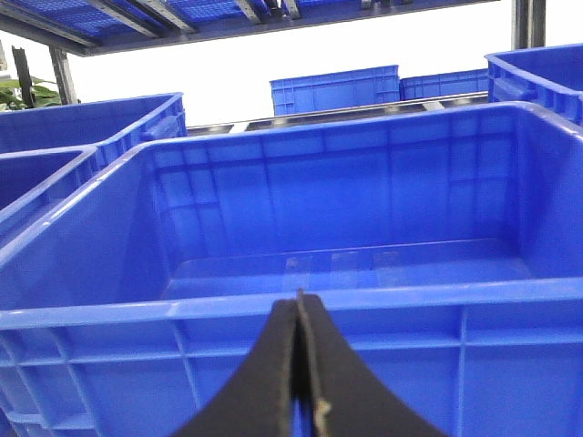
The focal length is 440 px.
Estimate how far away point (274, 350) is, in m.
0.086
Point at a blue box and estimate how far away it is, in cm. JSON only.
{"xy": [549, 67], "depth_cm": 72.1}
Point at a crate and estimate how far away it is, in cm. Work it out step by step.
Pixel: (371, 86)
Edge pixels: (272, 98), (398, 83)
Span in the image = √((398 - 272)² + (98 - 83)²) = 127 px
Real span ≈ 39.5 cm
Depth = focal length × real span / span in the image = 440 × 39.5 / 127 = 136.9 cm
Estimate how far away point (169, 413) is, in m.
0.254
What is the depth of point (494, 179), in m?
0.485
